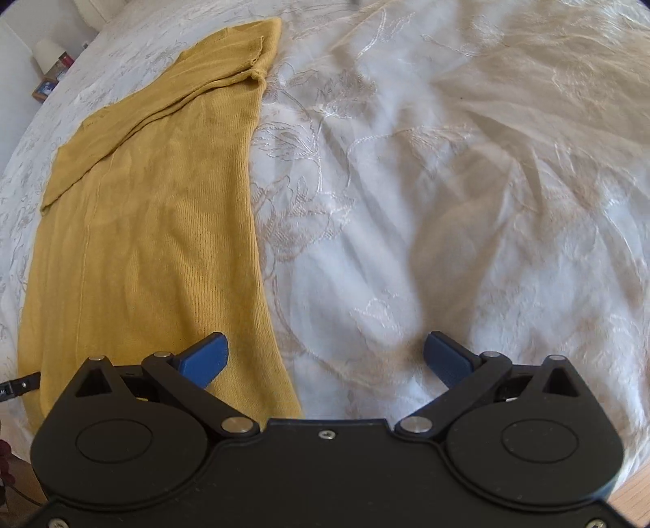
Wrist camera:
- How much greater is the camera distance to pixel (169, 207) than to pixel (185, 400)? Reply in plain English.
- Depth difference is 11.8 cm.
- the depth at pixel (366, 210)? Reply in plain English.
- Approximately 15.1 cm.
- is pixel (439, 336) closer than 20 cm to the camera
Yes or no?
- Yes
